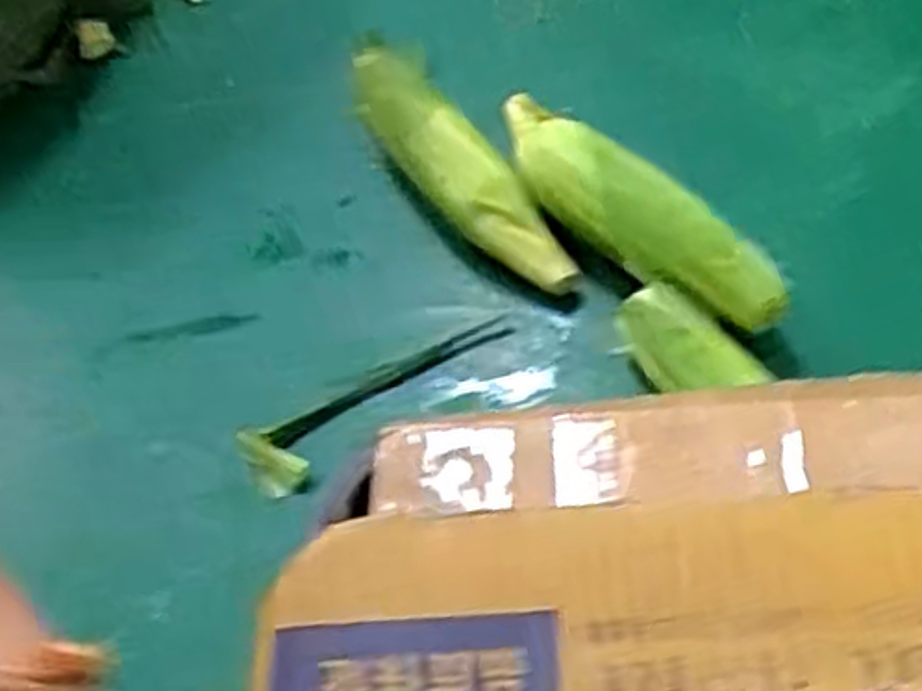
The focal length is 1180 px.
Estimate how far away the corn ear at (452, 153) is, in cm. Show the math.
Edge pixels: (354, 51), (564, 294)
Physical span ≈ 21.1 cm
Span in the image = √((564 - 354)² + (294 - 51)²) = 321 px
Distance = focal length × physical span / span in the image = 1180 × 21.1 / 321 = 77.6 cm
